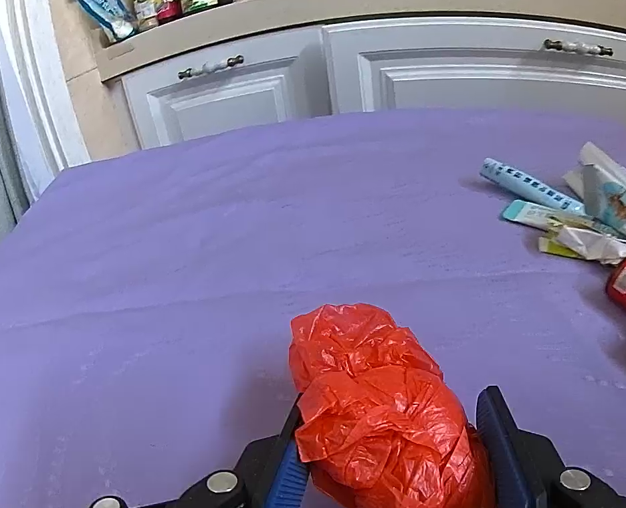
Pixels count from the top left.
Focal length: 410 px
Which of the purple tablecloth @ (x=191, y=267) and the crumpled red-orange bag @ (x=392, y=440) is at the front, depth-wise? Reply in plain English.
The nearer one is the crumpled red-orange bag.
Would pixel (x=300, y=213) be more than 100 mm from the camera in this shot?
Yes.
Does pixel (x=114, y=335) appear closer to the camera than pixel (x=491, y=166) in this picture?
Yes.
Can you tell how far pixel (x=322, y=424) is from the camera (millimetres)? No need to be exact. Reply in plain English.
Estimated at 90 mm.
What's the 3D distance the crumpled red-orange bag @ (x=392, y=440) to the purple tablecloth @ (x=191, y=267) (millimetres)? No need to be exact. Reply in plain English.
About 202 mm apart.
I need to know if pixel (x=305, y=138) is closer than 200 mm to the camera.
No.
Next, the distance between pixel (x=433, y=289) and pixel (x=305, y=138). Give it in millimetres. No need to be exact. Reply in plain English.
261 mm
